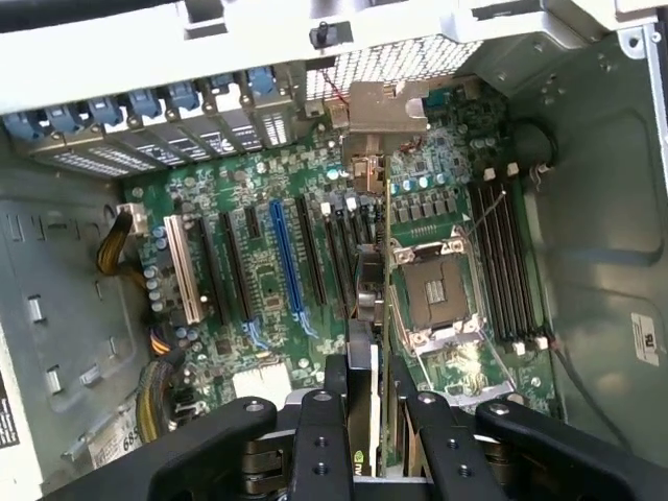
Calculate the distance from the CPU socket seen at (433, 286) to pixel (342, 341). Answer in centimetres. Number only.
8.9

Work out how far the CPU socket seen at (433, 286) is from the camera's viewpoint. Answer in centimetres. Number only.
34.5

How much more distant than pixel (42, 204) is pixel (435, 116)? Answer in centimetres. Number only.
10.7

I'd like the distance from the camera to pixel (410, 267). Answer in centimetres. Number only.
34.2

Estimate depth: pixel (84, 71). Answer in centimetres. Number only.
17.5

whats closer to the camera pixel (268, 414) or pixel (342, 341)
pixel (268, 414)

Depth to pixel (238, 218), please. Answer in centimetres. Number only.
33.3

